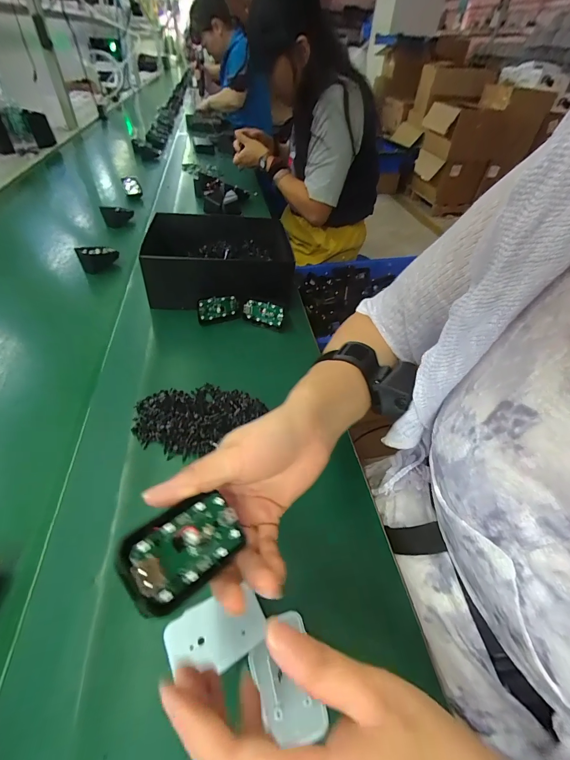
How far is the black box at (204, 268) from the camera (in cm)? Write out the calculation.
Edges: (139, 261), (294, 261)
Real size ≈ 27.3 cm
Apparent size = 294 - 139 = 155 px
Focal length ≈ 330 px
Depth = focal length · real size / apparent size = 330 · 27.3 / 155 = 58.1 cm
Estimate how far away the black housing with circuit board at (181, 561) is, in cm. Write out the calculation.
Edges: (125, 588), (237, 518)
Real size ≈ 7.1 cm
Apparent size = √((237 - 125)² + (588 - 518)²) = 132 px
Depth = focal length · real size / apparent size = 330 · 7.1 / 132 = 17.8 cm
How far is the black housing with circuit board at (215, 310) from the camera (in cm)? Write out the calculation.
Edges: (197, 313), (239, 305)
Real size ≈ 6.9 cm
Apparent size = √((239 - 197)² + (313 - 305)²) = 43 px
Depth = focal length · real size / apparent size = 330 · 6.9 / 43 = 53.0 cm
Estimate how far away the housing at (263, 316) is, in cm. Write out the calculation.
Edges: (242, 308), (284, 319)
Real size ≈ 6.8 cm
Apparent size = √((284 - 242)² + (319 - 308)²) = 43 px
Depth = focal length · real size / apparent size = 330 · 6.8 / 43 = 52.2 cm
